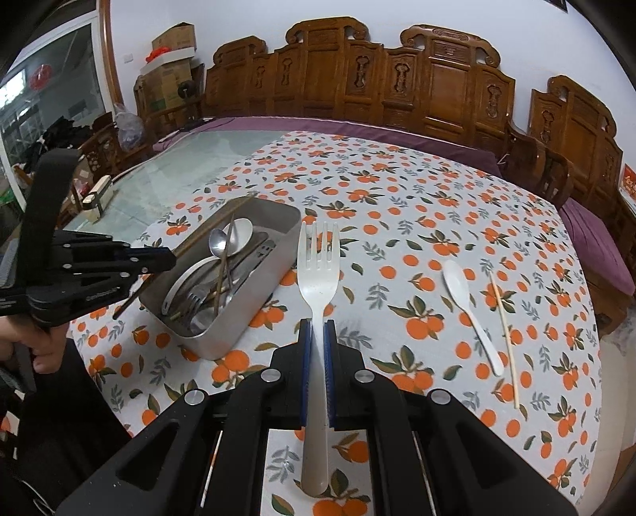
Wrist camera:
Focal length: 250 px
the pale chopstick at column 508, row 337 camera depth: 22 cm
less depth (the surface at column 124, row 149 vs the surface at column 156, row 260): The surface at column 156, row 260
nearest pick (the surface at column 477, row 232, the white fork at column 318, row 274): The white fork at column 318, row 274
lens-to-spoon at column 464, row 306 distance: 25 cm
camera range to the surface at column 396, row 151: 57 cm
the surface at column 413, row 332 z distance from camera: 24 cm
